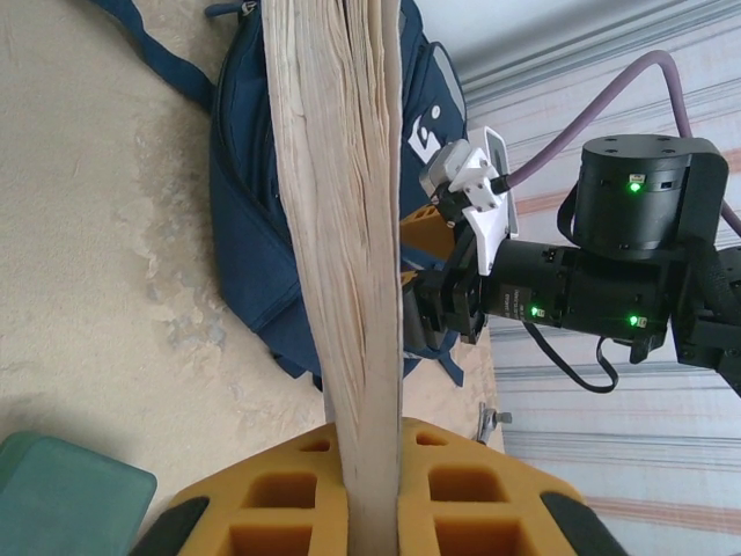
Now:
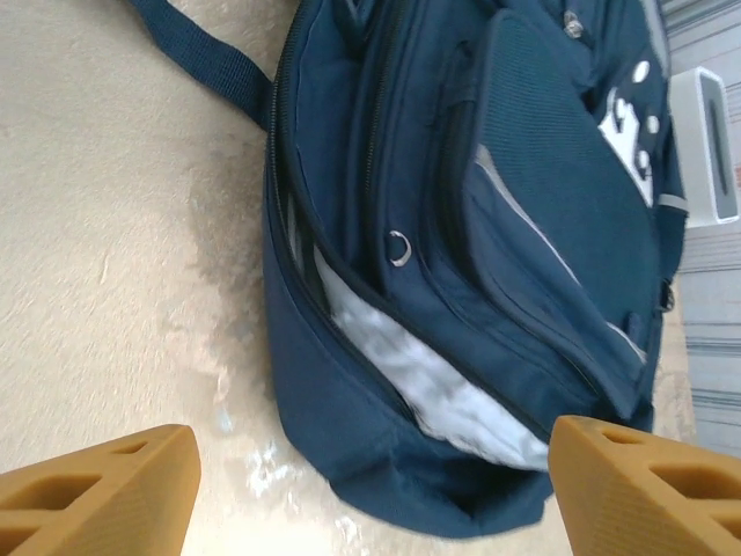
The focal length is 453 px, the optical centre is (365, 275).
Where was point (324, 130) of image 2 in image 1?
[232, 105]
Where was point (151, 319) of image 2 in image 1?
[106, 209]
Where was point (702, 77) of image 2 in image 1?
[488, 133]
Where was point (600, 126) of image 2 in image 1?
[408, 141]
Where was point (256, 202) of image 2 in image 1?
[179, 149]
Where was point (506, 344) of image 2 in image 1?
hidden
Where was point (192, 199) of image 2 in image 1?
[137, 137]
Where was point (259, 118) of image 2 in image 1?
[184, 95]
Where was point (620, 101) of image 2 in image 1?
[423, 128]
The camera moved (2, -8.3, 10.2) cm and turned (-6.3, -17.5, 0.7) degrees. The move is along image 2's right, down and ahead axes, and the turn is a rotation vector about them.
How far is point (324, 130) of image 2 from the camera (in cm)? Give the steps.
In image 1: (232, 105)
Lens distortion: small
Without the rotation = (232, 105) rotated by (6.3, 17.5, -0.7) degrees = (369, 55)
Parallax in y = 55 - 130 = -75 px
Pixels from centre = 55 - 275 = -220 px
Depth = (focal length * move down - pixels from centre * move ahead) / parallax = (453 * (-8.3) - (-220) * 10.2) / (-75) = (-3759.9 - (-2244)) / (-75) = -1515.9 / (-75) = 20.2 cm
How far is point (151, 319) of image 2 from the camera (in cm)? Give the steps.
In image 1: (106, 209)
Lens distortion: small
Without the rotation = (106, 209) rotated by (6.3, 17.5, -0.7) degrees = (262, 169)
Parallax in y = 169 - 319 = -150 px
Pixels from centre = 169 - 275 = -106 px
Depth = (focal length * move down - pixels from centre * move ahead) / parallax = (453 * (-8.3) - (-106) * 10.2) / (-150) = (-3759.9 - (-1081.2)) / (-150) = -2678.7 / (-150) = 17.9 cm
